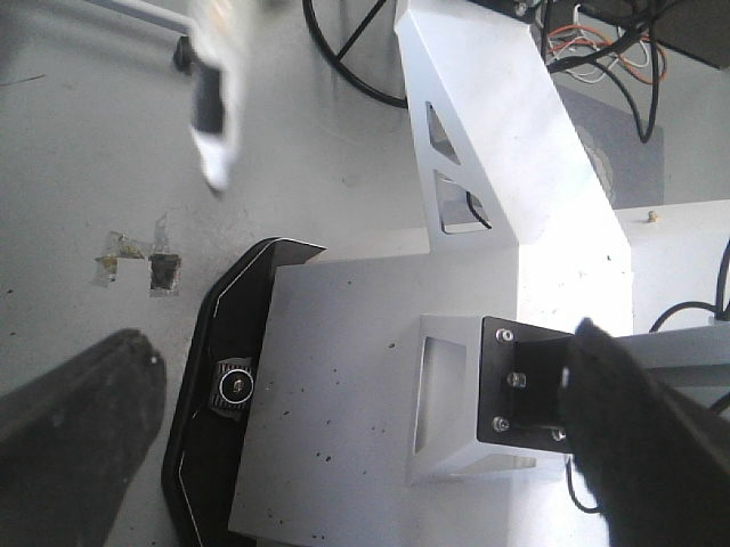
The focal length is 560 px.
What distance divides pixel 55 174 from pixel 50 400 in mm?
1013

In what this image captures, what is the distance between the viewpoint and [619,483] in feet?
0.276

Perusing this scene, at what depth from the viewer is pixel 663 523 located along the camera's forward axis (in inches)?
2.94

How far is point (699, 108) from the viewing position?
1657 millimetres

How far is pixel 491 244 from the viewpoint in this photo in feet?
1.667

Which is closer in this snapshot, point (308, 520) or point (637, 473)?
point (637, 473)

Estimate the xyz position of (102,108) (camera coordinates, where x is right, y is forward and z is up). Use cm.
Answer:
(-47.2, 100.7, 24.9)

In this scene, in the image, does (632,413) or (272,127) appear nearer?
(632,413)

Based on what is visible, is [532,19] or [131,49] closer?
[532,19]

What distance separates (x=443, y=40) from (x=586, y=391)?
34.7 centimetres

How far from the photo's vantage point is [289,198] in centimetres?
110.7

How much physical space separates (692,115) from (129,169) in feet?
5.026

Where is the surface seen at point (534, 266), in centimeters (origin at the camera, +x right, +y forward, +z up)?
(14.4, 48.0, -1.5)

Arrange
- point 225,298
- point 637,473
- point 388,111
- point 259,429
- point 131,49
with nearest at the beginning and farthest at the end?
point 637,473 < point 259,429 < point 225,298 < point 131,49 < point 388,111

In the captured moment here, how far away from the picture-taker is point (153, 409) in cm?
10.2

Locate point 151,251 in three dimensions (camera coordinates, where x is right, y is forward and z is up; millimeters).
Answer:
(-377, 984, -5)

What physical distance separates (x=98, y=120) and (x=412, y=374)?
2.548 ft

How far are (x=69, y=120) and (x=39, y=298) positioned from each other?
1.026ft

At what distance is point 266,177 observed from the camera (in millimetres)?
1098

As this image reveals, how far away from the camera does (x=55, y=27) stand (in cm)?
100.7

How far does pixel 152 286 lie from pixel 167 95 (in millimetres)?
366

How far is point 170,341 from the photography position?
0.962m

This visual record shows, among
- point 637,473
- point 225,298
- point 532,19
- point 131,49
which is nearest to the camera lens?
point 637,473
